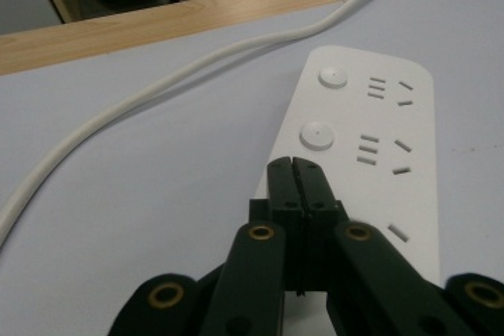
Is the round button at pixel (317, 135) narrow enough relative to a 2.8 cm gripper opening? Yep
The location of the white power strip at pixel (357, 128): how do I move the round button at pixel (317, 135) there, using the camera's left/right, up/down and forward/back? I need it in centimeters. 1.9 cm right / 0.4 cm up / 0.5 cm forward
